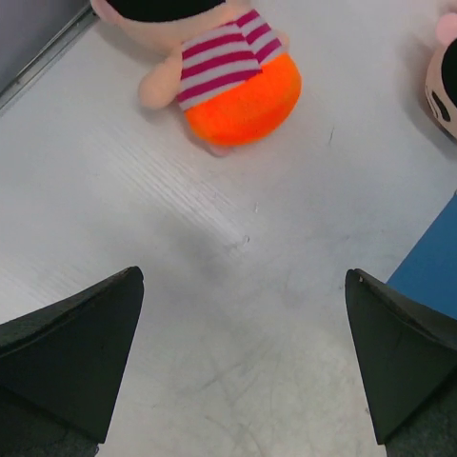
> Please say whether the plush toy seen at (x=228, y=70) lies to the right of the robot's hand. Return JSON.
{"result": false}
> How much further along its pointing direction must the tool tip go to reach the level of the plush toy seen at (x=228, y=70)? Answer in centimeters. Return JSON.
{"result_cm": 14.5}
